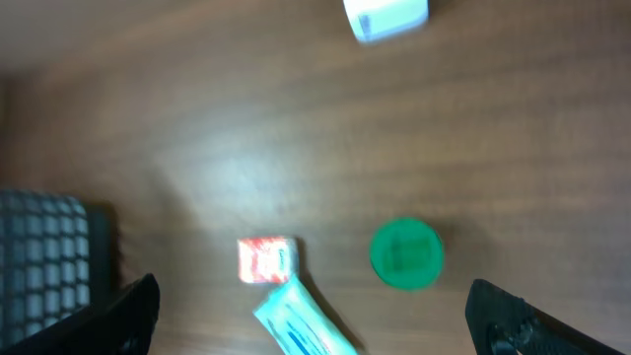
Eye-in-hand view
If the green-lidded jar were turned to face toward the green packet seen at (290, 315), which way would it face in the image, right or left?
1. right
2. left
2.
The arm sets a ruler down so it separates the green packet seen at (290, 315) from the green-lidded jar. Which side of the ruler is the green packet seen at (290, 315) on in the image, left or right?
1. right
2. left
2.
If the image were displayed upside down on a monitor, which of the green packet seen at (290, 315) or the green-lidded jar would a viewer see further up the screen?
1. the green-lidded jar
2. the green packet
2.
